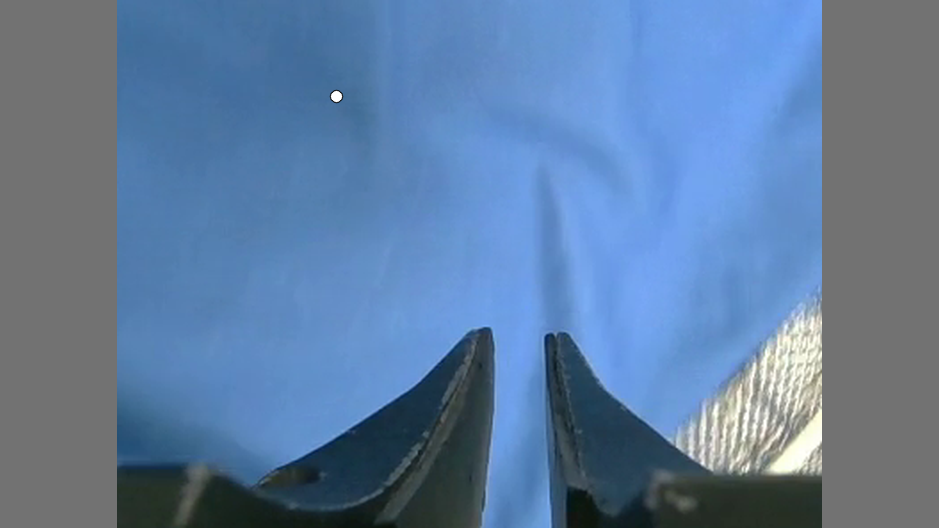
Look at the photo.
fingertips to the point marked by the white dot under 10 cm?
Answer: Yes
